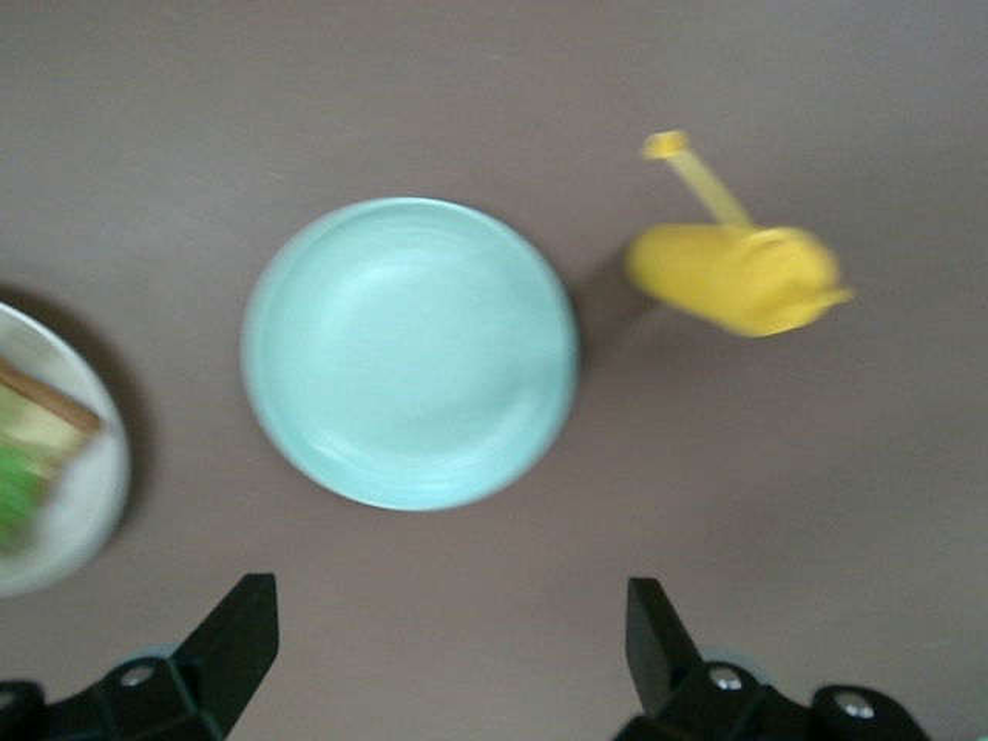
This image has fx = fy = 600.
Q: If the gripper and the yellow squeeze bottle at x=760, y=281 were listed in the camera's left-to-right order, would the yellow squeeze bottle at x=760, y=281 come first?
A: no
Q: If something struck the yellow squeeze bottle at x=760, y=281 on its right as seen in the photo, would the yellow squeeze bottle at x=760, y=281 move toward the middle or the edge of the frame?
A: the middle
